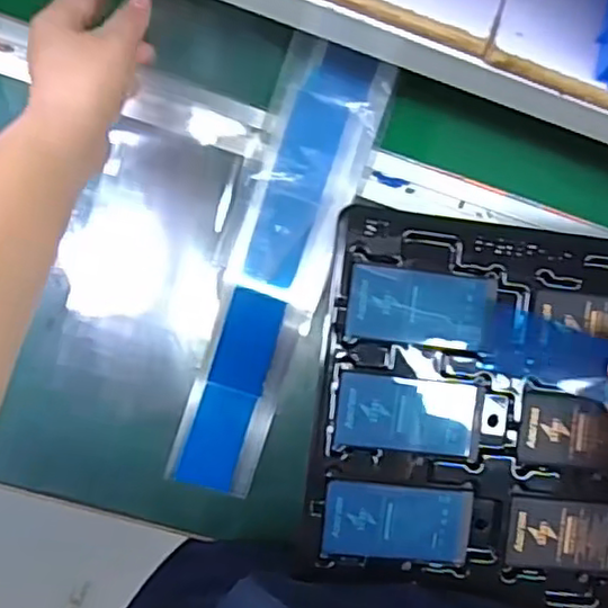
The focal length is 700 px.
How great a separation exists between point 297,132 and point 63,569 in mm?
1084

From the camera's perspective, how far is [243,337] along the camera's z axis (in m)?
0.554

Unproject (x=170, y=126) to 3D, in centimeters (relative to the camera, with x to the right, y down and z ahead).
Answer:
(-9.6, -13.6, 58.9)

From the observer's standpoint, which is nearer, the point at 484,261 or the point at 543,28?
the point at 543,28

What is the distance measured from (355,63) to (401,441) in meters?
0.304

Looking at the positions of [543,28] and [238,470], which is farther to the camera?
[238,470]

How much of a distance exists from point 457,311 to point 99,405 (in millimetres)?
297

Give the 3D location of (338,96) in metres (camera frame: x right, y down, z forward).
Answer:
(0.031, -0.156, 0.549)

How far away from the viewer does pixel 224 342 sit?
55.6 centimetres

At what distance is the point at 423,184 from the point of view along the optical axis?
0.564 metres

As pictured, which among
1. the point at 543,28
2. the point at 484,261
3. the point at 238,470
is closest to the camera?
the point at 543,28

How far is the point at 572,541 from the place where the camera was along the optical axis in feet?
1.257

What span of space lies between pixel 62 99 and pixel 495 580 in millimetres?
353

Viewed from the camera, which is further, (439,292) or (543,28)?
(439,292)

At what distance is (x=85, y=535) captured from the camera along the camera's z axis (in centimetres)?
136.7

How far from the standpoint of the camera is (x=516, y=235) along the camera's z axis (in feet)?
1.275

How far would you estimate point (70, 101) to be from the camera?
40.9 cm

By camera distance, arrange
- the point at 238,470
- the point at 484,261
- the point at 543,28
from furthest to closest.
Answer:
the point at 238,470, the point at 484,261, the point at 543,28

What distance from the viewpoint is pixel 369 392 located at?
39.7cm

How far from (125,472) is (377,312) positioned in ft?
0.865

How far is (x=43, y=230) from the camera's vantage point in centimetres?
39.5

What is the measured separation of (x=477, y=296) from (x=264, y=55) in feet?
0.936

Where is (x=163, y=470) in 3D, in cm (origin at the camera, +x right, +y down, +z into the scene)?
(-10.1, 12.8, 56.0)
